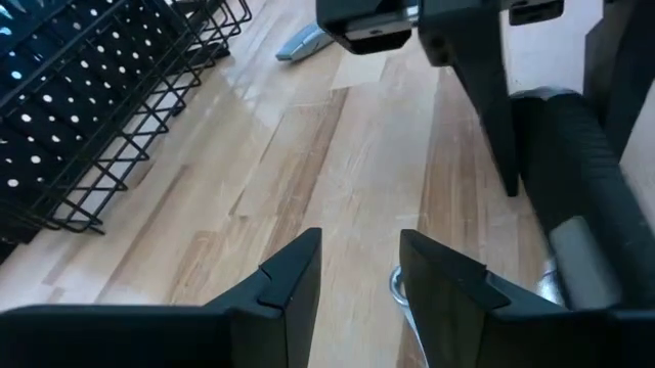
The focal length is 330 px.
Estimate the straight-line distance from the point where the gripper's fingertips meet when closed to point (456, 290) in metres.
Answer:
0.04

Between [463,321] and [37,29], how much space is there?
408mm

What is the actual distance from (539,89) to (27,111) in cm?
38.4

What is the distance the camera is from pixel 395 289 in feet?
0.50

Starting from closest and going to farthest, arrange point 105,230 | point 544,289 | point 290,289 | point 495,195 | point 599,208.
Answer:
1. point 290,289
2. point 599,208
3. point 544,289
4. point 495,195
5. point 105,230

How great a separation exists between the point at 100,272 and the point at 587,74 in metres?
0.33

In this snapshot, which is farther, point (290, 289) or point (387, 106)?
point (387, 106)

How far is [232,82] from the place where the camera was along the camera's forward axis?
0.36m

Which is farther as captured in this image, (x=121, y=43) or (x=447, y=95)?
(x=121, y=43)

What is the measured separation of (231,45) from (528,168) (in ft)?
1.33

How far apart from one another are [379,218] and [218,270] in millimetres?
104

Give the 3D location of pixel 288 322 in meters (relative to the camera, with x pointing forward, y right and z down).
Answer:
(0.063, -0.008, 0.026)

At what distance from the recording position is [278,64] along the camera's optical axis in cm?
34.2

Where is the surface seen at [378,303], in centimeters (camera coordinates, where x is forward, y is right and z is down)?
(15.1, 2.2, 5.3)

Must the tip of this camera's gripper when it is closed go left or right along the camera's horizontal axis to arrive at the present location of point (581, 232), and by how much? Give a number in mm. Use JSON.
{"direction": "right", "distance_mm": 74}

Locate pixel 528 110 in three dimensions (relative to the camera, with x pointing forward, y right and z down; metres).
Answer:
(0.140, 0.084, -0.032)

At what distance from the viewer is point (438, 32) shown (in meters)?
0.13

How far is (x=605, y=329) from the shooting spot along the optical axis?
3.5 centimetres

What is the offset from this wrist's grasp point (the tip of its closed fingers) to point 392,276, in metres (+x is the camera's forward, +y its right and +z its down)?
(0.046, 0.019, 0.023)

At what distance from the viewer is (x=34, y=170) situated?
0.29 meters

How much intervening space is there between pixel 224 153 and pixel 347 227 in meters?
0.15

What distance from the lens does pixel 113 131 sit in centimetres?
35.1

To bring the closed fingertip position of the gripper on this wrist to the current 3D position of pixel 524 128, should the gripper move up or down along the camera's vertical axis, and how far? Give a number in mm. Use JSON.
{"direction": "up", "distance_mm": 45}

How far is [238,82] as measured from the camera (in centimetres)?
35.7

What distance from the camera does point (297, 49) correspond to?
0.32 metres

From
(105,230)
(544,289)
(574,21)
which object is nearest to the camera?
(544,289)

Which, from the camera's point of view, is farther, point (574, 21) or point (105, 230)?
point (105, 230)
